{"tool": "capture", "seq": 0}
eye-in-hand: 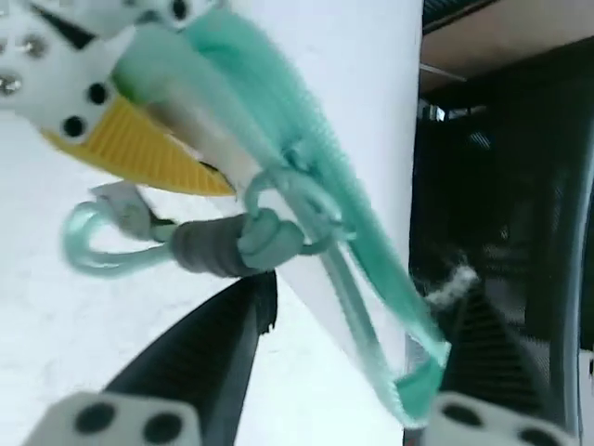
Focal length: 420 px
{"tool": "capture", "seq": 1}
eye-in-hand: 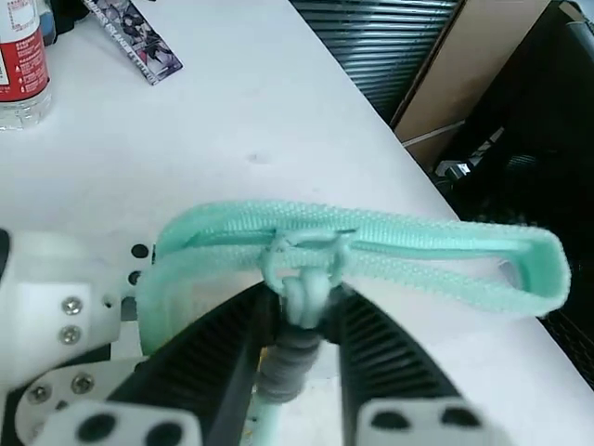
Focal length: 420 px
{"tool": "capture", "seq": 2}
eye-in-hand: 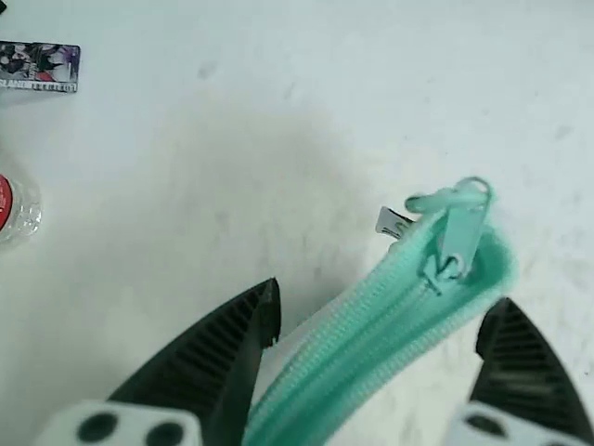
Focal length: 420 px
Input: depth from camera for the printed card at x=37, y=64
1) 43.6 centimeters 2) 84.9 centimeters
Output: 1)
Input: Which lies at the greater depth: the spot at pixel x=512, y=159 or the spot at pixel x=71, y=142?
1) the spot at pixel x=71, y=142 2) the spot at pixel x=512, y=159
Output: 1)
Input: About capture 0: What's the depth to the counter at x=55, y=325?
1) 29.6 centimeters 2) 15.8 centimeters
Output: 1)
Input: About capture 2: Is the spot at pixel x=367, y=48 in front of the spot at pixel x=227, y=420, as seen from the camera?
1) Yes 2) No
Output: 2)
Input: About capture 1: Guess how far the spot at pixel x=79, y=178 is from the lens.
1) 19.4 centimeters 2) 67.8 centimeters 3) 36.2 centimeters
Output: 3)
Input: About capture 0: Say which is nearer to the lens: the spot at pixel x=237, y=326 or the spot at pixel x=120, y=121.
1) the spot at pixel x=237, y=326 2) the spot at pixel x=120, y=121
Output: 1)
